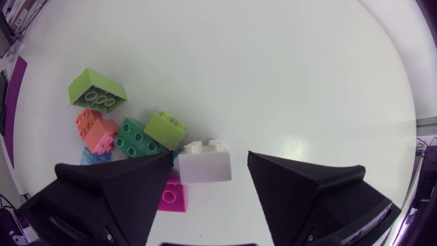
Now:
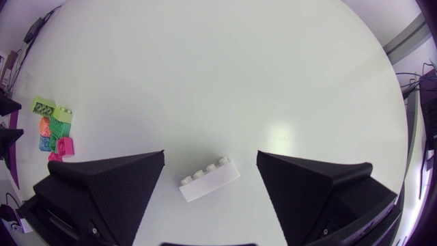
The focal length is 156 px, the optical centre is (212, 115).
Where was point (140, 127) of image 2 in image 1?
hidden
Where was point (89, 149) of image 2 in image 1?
[233, 199]
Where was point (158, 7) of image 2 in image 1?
[322, 24]
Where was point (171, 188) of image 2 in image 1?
hidden
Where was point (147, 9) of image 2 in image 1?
[311, 17]
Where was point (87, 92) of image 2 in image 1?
[234, 103]
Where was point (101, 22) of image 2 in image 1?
out of view
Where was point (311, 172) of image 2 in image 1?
on the gripper
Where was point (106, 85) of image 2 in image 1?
[280, 110]
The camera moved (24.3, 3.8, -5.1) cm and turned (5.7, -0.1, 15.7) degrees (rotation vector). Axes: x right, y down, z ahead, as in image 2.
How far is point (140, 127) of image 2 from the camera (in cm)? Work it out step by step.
Match in image 1: hidden, so can't triangulate
Depth ≈ 19.2 cm
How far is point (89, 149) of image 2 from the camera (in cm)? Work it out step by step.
Match in image 1: (233, 199)
Lens distortion: too large to triangulate
Depth ≈ 18.7 cm
